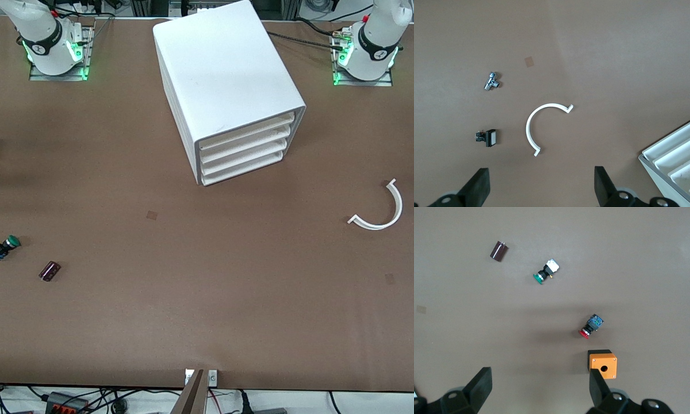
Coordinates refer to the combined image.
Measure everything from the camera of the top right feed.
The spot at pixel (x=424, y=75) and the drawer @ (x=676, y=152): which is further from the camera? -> The spot at pixel (x=424, y=75)
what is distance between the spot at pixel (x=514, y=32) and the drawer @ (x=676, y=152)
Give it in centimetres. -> ~58.4 centimeters
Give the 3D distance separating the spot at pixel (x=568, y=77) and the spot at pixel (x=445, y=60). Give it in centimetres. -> ~39.5 centimeters
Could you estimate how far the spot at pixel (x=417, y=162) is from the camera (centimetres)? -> ~59.1 centimeters
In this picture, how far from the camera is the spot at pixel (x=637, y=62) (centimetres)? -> ~54.3 centimeters
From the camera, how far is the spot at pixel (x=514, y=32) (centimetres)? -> ~54.6 centimeters
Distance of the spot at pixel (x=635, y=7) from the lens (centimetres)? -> ~52.9 centimeters
